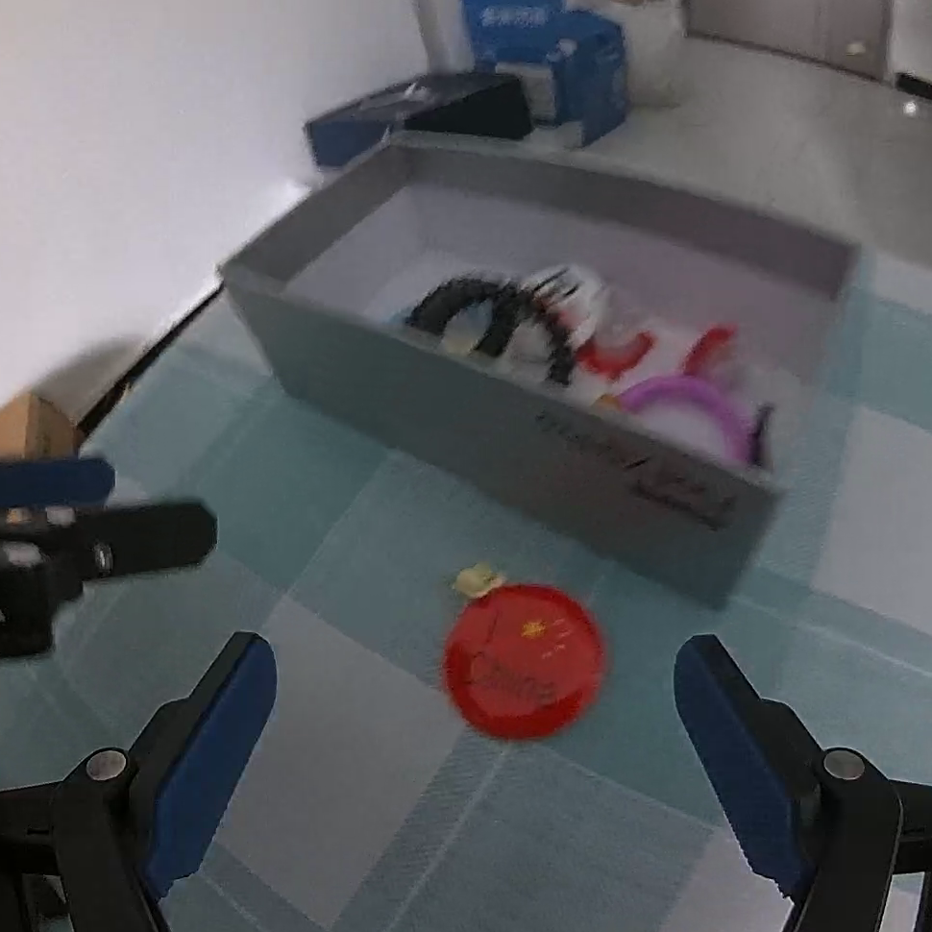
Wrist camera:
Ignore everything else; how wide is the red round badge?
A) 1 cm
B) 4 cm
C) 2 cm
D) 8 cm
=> B
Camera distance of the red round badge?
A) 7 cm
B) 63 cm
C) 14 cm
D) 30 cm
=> C
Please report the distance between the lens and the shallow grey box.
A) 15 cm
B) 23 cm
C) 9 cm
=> B
